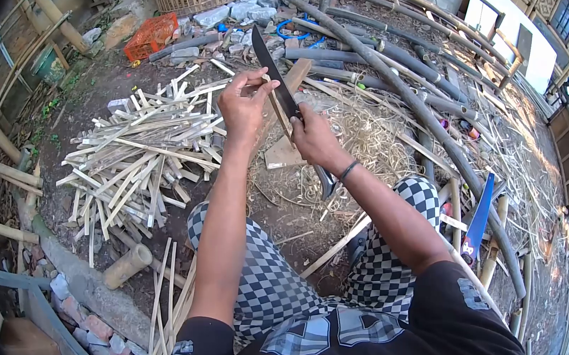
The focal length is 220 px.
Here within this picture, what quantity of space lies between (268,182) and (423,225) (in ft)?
1.915

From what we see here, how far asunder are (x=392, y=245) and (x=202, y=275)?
1.051 ft

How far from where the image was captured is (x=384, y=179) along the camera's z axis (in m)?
0.761

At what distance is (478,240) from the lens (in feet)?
2.213

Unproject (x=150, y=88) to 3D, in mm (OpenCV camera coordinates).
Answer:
(-761, -503, 994)

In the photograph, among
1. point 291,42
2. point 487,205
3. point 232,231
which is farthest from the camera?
point 291,42

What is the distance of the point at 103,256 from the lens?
64.6cm

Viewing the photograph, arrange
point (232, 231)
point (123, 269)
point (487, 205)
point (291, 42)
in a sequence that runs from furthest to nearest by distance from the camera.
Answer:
point (291, 42)
point (487, 205)
point (123, 269)
point (232, 231)

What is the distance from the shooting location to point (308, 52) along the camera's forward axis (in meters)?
1.072

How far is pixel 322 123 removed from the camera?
0.366m

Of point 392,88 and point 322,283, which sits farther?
point 392,88

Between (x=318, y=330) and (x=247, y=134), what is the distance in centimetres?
32.7

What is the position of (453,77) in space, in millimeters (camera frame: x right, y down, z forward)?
(1206, -723, 1097)

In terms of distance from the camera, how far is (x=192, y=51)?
107.1cm

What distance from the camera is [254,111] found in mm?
351

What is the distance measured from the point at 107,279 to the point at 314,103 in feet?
3.772

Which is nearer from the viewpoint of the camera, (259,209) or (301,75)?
(259,209)

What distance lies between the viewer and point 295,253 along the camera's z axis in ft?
2.377

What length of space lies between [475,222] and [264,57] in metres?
1.033

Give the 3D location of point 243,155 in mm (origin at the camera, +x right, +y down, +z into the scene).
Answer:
(-67, -35, 353)

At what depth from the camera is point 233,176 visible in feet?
1.130

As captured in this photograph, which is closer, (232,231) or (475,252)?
(232,231)

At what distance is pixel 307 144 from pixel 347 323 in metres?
0.296
